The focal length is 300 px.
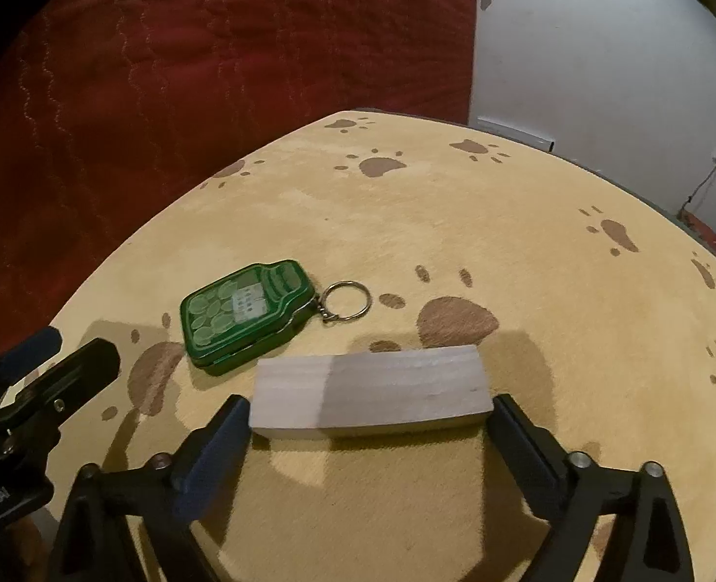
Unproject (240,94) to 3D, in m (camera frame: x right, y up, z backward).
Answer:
(-0.135, 0.225, -0.273)

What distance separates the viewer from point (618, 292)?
0.469 feet

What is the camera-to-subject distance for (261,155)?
296mm

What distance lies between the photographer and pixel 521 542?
0.069 meters

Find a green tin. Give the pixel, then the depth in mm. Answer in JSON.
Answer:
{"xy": [245, 310], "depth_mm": 127}

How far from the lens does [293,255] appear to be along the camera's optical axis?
0.177 meters

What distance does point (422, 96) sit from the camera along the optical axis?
699mm

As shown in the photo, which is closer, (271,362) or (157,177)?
(271,362)

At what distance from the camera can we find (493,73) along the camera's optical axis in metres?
1.059

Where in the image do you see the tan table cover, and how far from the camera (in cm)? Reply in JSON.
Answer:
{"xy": [540, 241], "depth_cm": 17.6}

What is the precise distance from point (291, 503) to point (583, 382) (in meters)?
0.139

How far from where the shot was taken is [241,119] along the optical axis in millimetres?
291

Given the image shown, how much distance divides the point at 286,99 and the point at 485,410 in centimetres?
40.6

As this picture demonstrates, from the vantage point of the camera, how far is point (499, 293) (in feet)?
0.487

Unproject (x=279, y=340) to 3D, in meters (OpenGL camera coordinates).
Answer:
(-0.036, -0.022, -0.133)

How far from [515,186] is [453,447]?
0.219 meters

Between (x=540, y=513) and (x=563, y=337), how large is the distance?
0.099 metres

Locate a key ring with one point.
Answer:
(346, 301)
